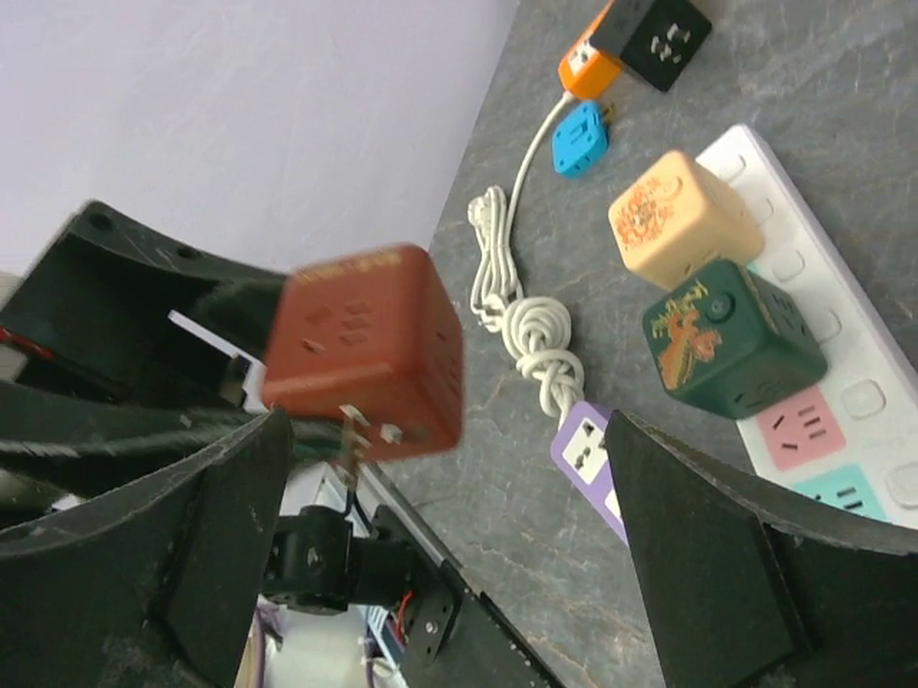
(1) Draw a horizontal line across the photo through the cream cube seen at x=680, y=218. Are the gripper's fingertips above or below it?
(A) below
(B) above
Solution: (A) below
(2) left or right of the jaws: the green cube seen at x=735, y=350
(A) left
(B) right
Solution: (B) right
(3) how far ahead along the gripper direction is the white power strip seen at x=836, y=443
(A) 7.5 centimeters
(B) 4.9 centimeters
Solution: (B) 4.9 centimeters
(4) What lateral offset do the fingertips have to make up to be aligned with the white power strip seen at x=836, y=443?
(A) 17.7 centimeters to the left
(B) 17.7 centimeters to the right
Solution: (B) 17.7 centimeters to the right
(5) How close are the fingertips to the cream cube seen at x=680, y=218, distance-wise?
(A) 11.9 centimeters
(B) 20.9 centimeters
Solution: (B) 20.9 centimeters
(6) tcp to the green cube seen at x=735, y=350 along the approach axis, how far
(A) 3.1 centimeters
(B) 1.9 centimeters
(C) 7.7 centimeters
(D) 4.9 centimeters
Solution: (C) 7.7 centimeters
